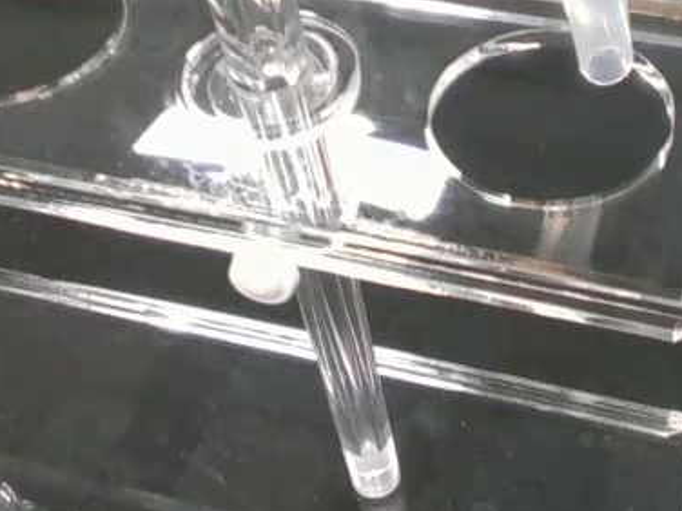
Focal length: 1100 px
If you measured straight from point [111, 343] to point [309, 158] with a ruler, what would you get?
A: 7.5 centimeters B: 10.9 centimeters C: 22.8 centimeters D: 15.7 centimeters
Answer: C
Estimate how far from the lens point [111, 343] is.
A: 41.9 centimeters B: 24.6 centimeters
Answer: A
Distance of point [9, 44] from the lens?
A: 15.2 centimeters B: 38.7 centimeters C: 9.5 centimeters D: 24.3 centimeters
Answer: D
From the camera, how far is point [29, 323]?
A: 20.0 centimeters B: 43.0 centimeters
Answer: B
Estimate how far point [91, 196] lies from point [29, 323] in the physical scene.
A: 63.9 centimeters B: 22.9 centimeters C: 38.2 centimeters D: 106.7 centimeters
Answer: B
Along the viewing direction, how far away is point [91, 196]?
A: 21.5 centimeters B: 11.9 centimeters
Answer: A
